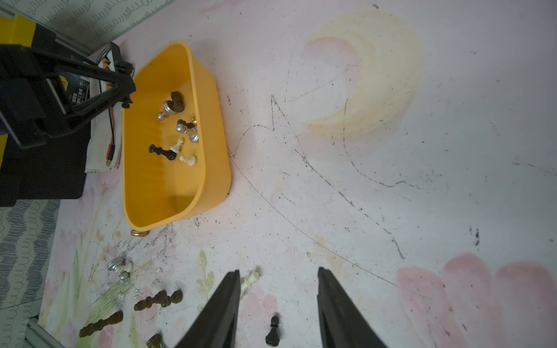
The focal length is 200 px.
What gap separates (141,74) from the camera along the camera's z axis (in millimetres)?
321

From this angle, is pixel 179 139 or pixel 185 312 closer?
pixel 185 312

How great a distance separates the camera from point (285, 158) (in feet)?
0.83

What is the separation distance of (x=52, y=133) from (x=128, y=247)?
0.906ft

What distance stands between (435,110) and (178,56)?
34.6 cm

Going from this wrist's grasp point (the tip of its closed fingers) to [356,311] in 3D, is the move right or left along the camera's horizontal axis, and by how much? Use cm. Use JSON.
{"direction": "right", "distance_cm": 2.8}

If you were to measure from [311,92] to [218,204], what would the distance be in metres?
0.19

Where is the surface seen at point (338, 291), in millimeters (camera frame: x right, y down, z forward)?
(25, 45, 77)

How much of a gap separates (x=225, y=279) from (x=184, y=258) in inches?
10.37

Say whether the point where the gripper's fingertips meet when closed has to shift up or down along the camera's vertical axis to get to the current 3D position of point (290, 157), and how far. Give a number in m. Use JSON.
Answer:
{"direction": "up", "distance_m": 0.065}

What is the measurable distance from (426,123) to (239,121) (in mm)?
228

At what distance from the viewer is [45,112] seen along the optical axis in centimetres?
16.4

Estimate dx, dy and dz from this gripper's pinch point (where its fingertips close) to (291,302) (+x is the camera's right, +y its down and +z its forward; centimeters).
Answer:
(1.8, 9.0, 12.6)

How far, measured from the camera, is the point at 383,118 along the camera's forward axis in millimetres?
207

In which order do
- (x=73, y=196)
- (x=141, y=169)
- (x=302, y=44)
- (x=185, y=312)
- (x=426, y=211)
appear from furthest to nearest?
1. (x=73, y=196)
2. (x=141, y=169)
3. (x=185, y=312)
4. (x=302, y=44)
5. (x=426, y=211)

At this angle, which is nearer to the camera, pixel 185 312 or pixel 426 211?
pixel 426 211

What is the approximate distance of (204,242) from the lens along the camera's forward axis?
29.1cm

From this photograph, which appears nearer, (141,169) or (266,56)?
(266,56)

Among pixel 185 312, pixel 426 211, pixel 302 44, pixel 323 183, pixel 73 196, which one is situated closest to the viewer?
pixel 426 211

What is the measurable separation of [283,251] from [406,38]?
0.26 m

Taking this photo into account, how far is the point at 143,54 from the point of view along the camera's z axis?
1.491 feet

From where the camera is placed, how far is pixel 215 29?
1.153ft

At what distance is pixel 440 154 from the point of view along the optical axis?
0.18 m

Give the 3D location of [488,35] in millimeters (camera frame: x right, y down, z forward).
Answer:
(196, -115, 178)

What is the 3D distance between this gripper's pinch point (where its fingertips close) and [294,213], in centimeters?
14.2

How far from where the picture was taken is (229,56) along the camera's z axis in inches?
12.79

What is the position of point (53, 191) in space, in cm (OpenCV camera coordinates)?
(-49.9, 4.7, 43.8)
